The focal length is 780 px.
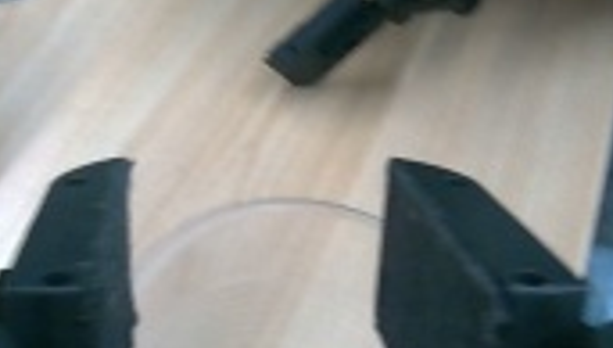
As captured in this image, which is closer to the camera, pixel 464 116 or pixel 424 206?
pixel 424 206

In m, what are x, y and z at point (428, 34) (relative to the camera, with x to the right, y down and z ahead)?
(0.048, -0.056, 0.336)

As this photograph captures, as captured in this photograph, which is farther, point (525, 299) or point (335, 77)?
point (335, 77)

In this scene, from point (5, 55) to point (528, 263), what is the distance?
246mm

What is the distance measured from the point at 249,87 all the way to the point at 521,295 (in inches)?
8.88

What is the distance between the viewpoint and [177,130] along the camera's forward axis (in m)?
0.277

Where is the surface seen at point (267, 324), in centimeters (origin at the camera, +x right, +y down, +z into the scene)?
(-0.9, 3.4, 17.2)

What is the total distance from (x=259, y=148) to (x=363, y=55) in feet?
0.220

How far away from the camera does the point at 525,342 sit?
82mm

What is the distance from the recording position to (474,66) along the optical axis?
1.080 ft

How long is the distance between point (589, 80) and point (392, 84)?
84 millimetres

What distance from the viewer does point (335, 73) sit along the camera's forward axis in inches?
12.25

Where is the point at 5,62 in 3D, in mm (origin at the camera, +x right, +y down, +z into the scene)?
(-112, -42, 283)

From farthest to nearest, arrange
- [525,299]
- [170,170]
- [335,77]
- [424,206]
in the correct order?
[335,77], [170,170], [424,206], [525,299]

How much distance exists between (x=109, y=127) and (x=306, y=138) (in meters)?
0.071

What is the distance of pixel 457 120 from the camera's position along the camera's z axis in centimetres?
30.8

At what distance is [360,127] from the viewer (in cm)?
29.6

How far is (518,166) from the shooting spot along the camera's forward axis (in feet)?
0.979

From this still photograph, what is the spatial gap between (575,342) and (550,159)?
230 millimetres

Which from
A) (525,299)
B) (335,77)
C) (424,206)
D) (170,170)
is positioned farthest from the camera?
(335,77)

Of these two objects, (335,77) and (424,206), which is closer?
(424,206)

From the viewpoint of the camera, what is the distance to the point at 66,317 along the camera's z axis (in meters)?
0.076

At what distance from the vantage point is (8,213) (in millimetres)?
242
